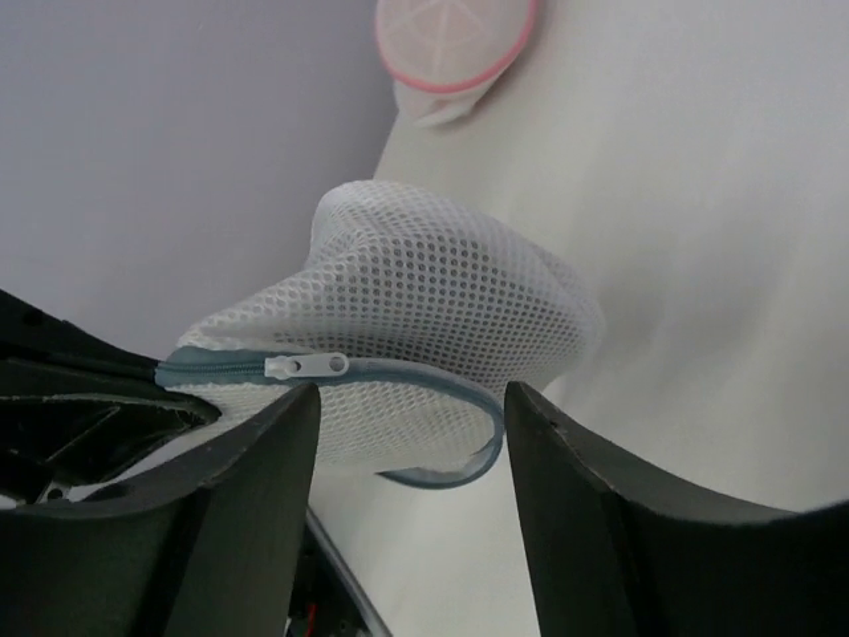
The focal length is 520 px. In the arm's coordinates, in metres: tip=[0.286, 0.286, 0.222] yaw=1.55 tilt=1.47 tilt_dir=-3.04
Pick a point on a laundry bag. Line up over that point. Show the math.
Laundry bag: pixel (419, 305)
Spot straight below the gripper: (727, 495)
Error right in the picture: about -0.017 m
Error up in the picture: about 0.046 m
Picture right, in the arm's axes = (cos(yaw), sin(yaw)) = (cos(1.55), sin(1.55)) = (0.021, 1.000)
Picture up, in the arm's axes = (-sin(yaw), cos(yaw)) = (-1.000, 0.021)
Move = error right * picture right + error up * picture up = -0.017 * (0.021, 1.000) + 0.046 * (-1.000, 0.021) = (-0.046, -0.016) m
Goal = tip + move = (0.286, 0.286) + (-0.046, -0.016) = (0.240, 0.270) m
Distance to move = sqrt((-0.046)^2 + (-0.016)^2) = 0.049 m
Lined up already (within 0.02 m)? 0.049 >= 0.02, so no
